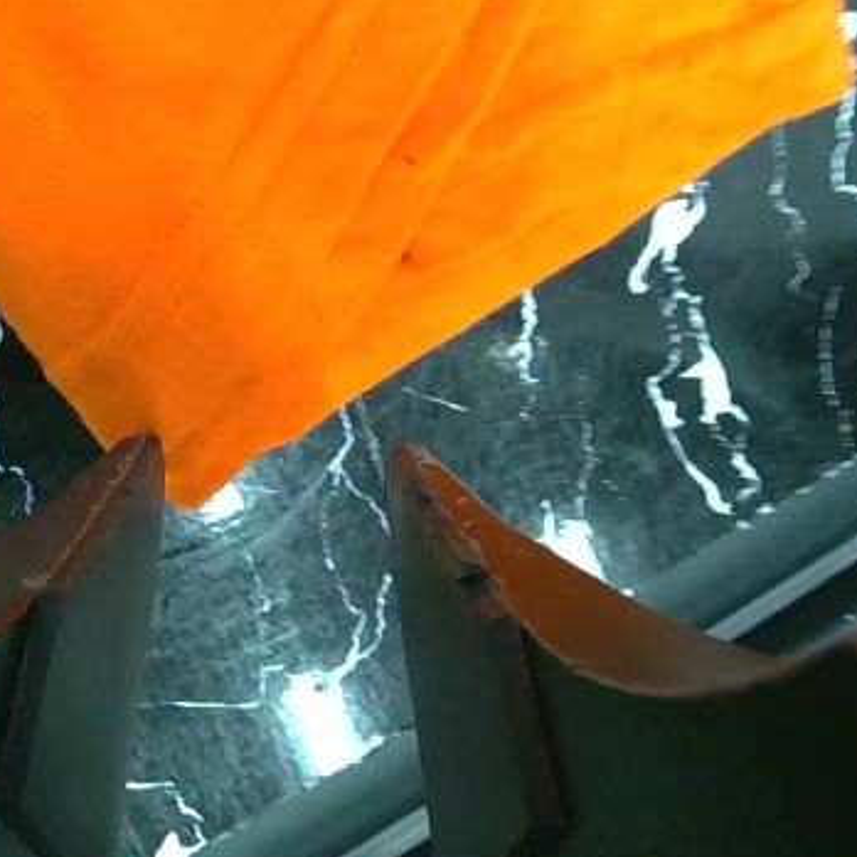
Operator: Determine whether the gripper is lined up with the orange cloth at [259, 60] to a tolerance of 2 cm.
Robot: Nope
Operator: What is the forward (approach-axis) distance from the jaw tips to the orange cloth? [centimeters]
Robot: 4.9 cm
